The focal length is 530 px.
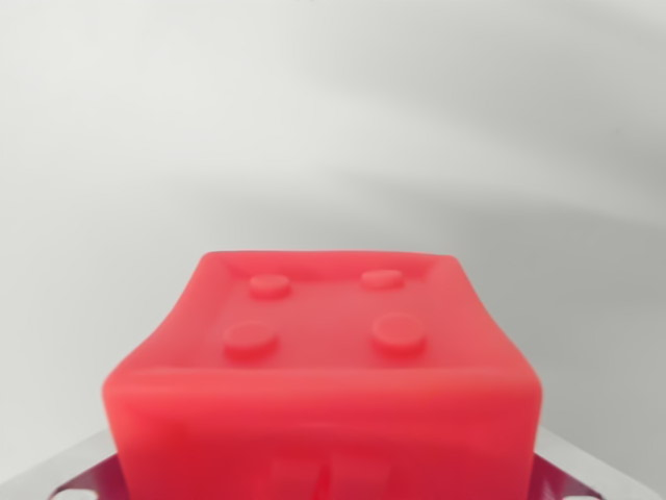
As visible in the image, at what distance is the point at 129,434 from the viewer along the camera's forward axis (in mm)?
70

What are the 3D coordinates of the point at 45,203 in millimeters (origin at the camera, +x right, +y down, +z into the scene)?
(-123, -20, 222)

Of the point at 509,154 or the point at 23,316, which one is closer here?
the point at 509,154

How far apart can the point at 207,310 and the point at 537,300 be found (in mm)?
184

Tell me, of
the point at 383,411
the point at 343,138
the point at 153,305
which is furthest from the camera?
the point at 153,305

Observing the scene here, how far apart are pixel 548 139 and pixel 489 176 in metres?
0.027

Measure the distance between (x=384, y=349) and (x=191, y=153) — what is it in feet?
0.545

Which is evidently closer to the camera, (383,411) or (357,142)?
(383,411)

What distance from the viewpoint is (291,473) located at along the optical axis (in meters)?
0.071

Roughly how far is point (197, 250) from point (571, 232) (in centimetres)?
16.0

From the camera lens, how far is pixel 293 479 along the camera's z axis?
7.1 cm

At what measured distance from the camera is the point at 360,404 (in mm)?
67

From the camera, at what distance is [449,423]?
0.069m

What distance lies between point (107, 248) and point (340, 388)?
0.190 m

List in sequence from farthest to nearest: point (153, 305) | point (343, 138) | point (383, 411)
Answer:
point (153, 305)
point (343, 138)
point (383, 411)

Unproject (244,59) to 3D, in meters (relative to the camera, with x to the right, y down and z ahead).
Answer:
(-0.037, -0.074, 0.205)

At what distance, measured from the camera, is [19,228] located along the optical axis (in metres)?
0.225

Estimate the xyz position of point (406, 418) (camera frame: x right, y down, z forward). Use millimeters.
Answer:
(8, 21, 68)

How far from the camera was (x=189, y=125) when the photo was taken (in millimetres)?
212

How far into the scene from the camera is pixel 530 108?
210 mm

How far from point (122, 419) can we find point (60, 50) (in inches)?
7.32

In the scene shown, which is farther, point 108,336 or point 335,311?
point 108,336

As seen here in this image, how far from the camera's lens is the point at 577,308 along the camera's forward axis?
0.770ft
